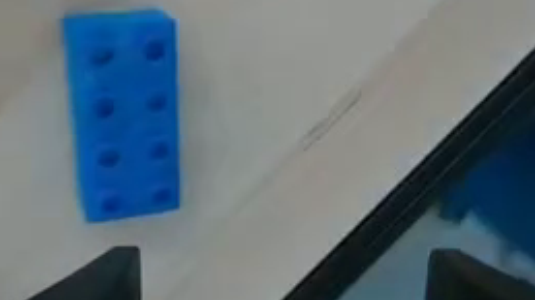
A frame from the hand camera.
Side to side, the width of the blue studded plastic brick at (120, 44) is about 0.032 meters.
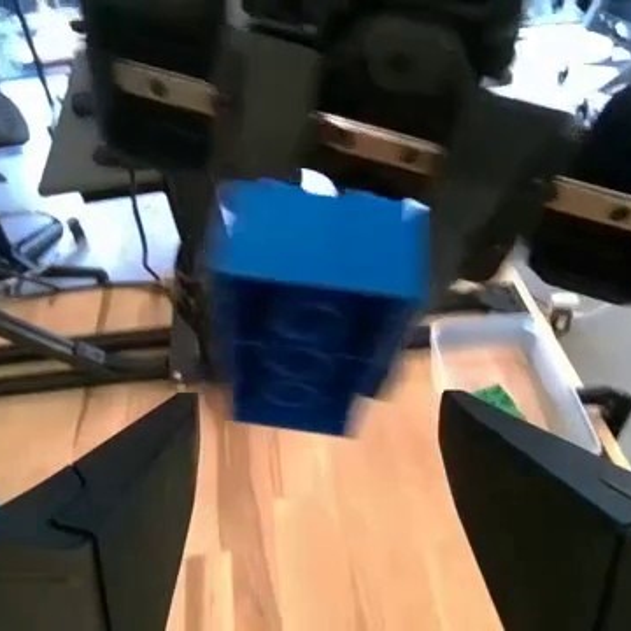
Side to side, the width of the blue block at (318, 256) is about 0.034 meters.
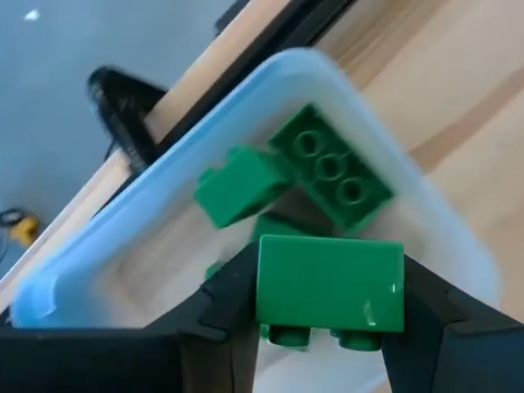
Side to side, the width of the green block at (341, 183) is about 0.030 meters.
